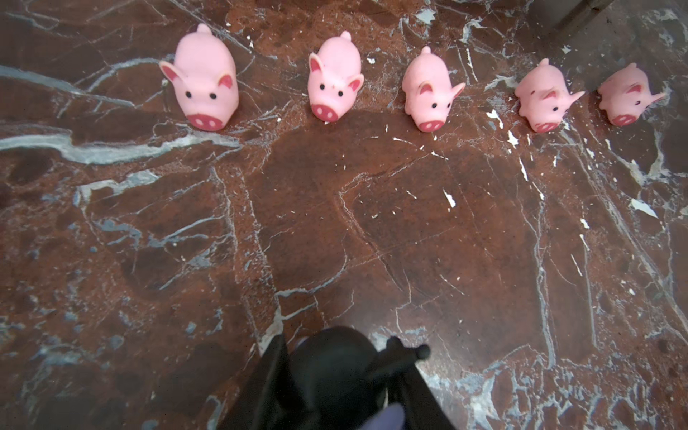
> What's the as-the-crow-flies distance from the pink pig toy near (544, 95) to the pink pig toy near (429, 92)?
100 mm
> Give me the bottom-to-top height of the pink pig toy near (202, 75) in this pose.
27 mm
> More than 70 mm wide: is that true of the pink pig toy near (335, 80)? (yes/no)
No
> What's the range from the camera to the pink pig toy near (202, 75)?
123 mm
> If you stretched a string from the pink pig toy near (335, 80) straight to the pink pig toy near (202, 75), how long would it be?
70 mm
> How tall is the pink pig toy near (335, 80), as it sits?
29 mm
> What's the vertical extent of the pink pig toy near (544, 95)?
28 mm
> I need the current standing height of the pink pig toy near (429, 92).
29 mm
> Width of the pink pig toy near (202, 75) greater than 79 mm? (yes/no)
No
